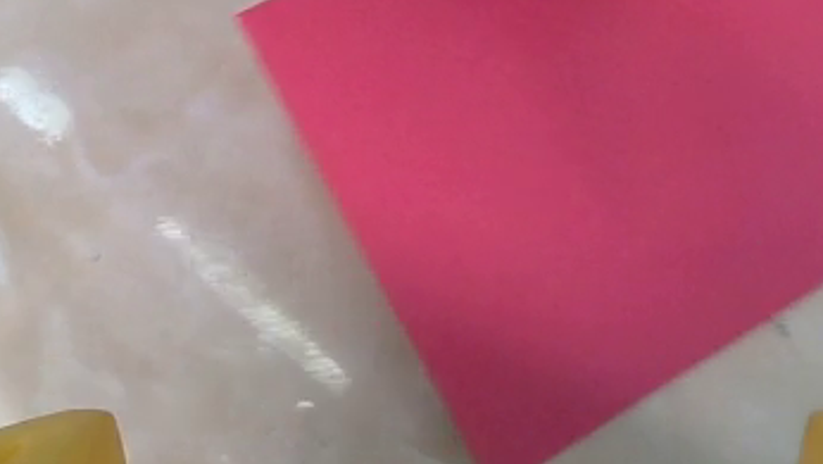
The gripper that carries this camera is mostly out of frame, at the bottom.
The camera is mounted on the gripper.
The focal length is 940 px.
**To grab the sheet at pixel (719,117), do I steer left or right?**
right

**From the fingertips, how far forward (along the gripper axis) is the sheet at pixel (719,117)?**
around 100mm

